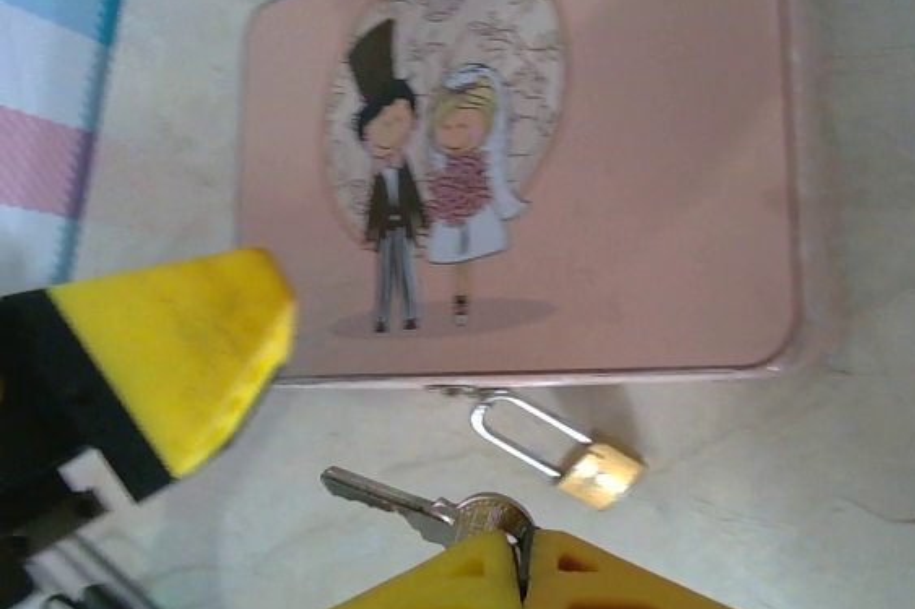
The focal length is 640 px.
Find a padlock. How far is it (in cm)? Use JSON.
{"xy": [597, 473], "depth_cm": 25.8}
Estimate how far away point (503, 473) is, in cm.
30.5
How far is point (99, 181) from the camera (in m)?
0.561
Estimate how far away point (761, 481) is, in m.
0.241
